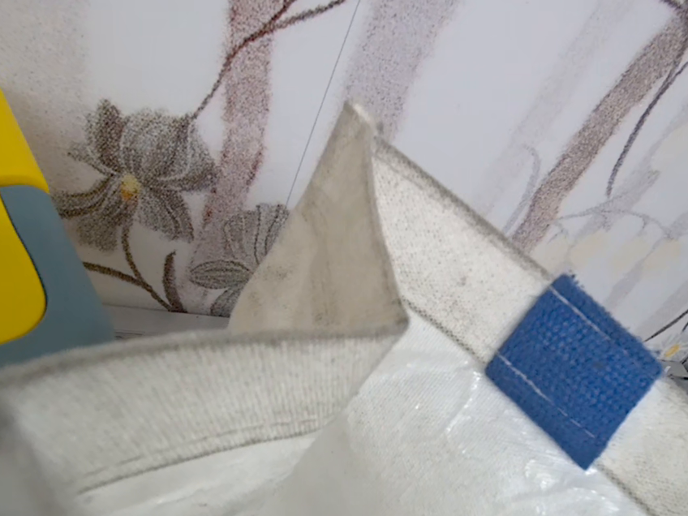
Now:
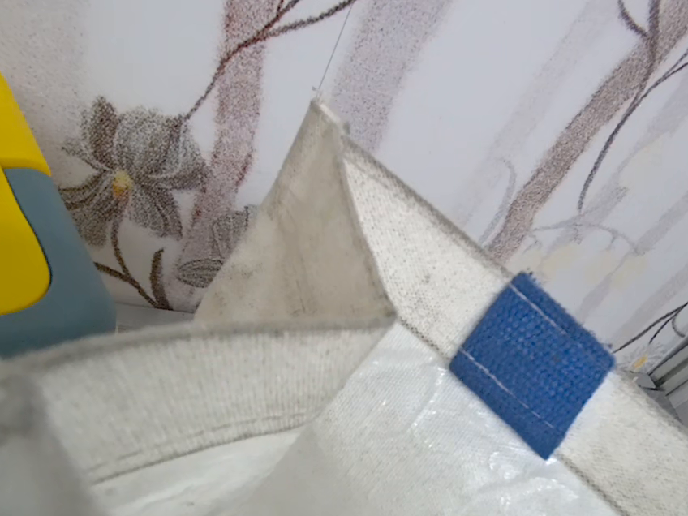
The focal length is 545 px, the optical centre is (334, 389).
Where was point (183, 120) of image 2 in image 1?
[190, 120]
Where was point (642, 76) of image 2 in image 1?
[676, 52]
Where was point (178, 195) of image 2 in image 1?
[188, 197]
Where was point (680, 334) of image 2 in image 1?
out of view
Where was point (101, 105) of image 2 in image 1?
[105, 108]
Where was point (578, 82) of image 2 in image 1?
[606, 61]
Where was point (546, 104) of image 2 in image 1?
[572, 86]
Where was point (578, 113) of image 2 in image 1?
[607, 93]
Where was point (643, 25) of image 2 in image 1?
out of view
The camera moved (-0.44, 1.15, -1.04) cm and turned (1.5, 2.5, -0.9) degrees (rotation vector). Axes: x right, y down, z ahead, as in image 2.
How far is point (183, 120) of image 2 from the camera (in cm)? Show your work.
Match in image 1: (190, 120)
Lens distortion: small, but non-square pixels can throw off triangulation
Depth ≈ 32.8 cm
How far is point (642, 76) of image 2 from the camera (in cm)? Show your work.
Match in image 1: (676, 52)
Lens distortion: small, but non-square pixels can throw off triangulation
Depth ≈ 40.7 cm
